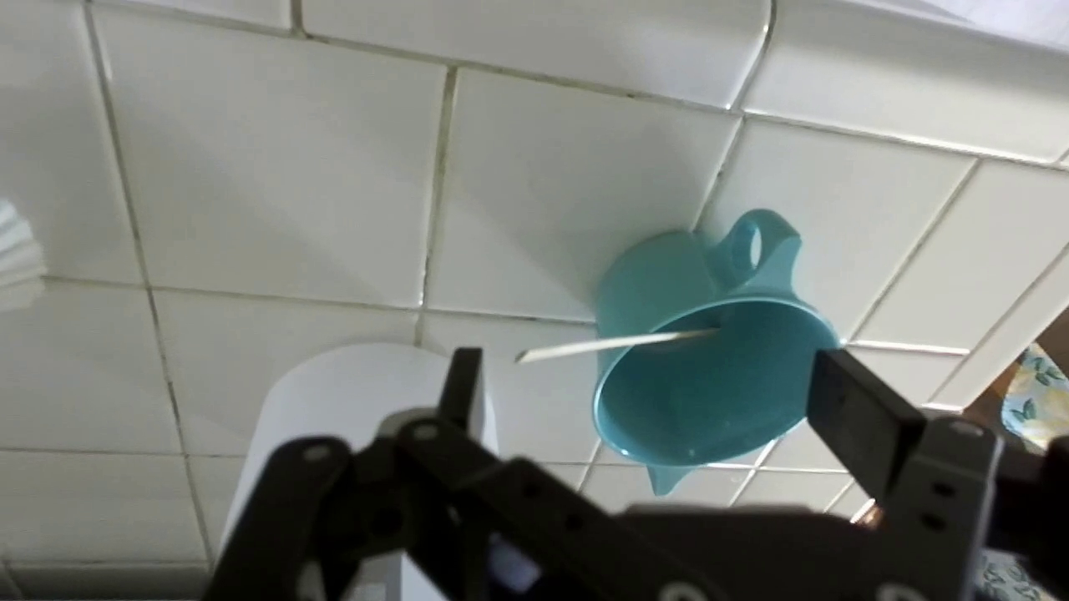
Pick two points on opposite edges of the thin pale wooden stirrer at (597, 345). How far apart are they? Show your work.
Actual span ≈ 9.2 cm
Endpoints: (515, 357), (714, 328)
Span in the image = √((714 - 515)² + (357 - 328)²) = 201 px
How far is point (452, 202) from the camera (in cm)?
24.7
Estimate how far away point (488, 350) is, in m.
0.30
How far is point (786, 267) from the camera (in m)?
0.20
